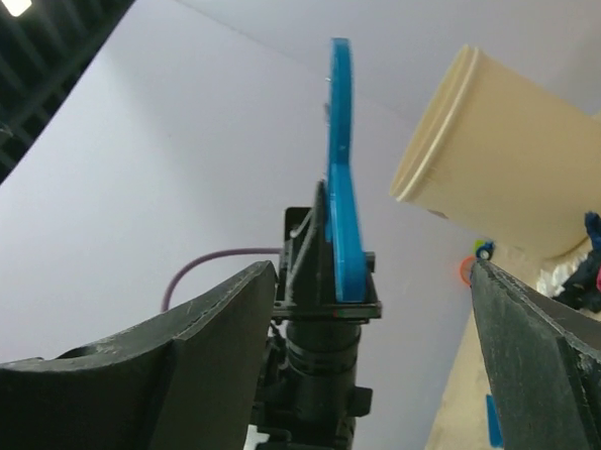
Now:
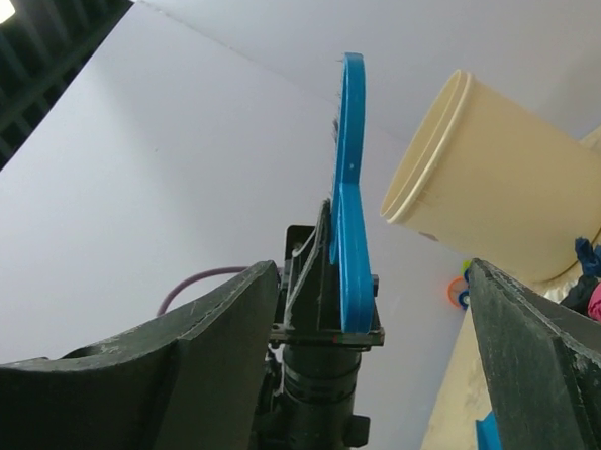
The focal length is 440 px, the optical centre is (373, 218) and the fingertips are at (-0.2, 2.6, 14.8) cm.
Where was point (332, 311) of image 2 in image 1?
[331, 286]
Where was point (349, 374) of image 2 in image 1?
[351, 347]
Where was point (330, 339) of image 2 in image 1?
[331, 313]
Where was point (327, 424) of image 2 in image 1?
[331, 394]
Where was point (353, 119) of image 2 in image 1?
[342, 102]
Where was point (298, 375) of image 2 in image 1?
[301, 350]
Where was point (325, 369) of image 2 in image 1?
[327, 343]
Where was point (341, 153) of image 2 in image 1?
[333, 135]
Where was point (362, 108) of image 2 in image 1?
[350, 90]
